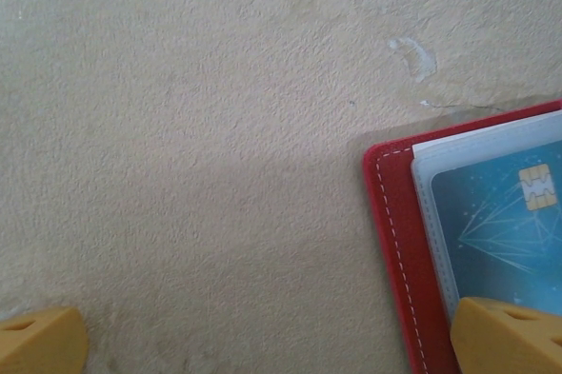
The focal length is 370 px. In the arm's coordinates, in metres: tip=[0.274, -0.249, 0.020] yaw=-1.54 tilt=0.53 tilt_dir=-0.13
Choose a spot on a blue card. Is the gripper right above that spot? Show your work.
Blue card: at (503, 207)
Going straight down, the gripper lands at: (262, 311)
Gap right in the image ≈ 0.061 m
Gap up in the image ≈ 0.028 m
Image right, in the arm's axes = (cos(yaw), sin(yaw)) = (cos(-1.54), sin(-1.54)) = (0.031, -1.000)
Image up, in the arm's axes = (-sin(yaw), cos(yaw)) = (1.000, 0.031)
Move = gap right * image right + gap up * image up = 0.061 * (0.031, -1.000) + 0.028 * (1.000, 0.031) = (0.030, -0.060) m
Target = tip + move = (0.274, -0.249) + (0.030, -0.060) = (0.304, -0.309) m
Distance to move = sqrt(0.030^2 + (-0.060)^2) = 0.067 m
Lined up (within 0.02 m)? 0.067 >= 0.02, so no
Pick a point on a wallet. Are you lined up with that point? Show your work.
Wallet: at (386, 165)
Going straight down, the gripper lands at: (262, 311)
Gap right in the image ≈ 0.033 m
Gap up in the image ≈ 0.039 m
Image right, in the arm's axes = (cos(yaw), sin(yaw)) = (cos(-1.54), sin(-1.54)) = (0.031, -1.000)
Image up, in the arm's axes = (-sin(yaw), cos(yaw)) = (1.000, 0.031)
Move = gap right * image right + gap up * image up = 0.033 * (0.031, -1.000) + 0.039 * (1.000, 0.031) = (0.040, -0.032) m
Target = tip + move = (0.274, -0.249) + (0.040, -0.032) = (0.314, -0.281) m
Distance to move = sqrt(0.040^2 + (-0.032)^2) = 0.051 m
Lined up (within 0.02 m)? 0.051 >= 0.02, so no
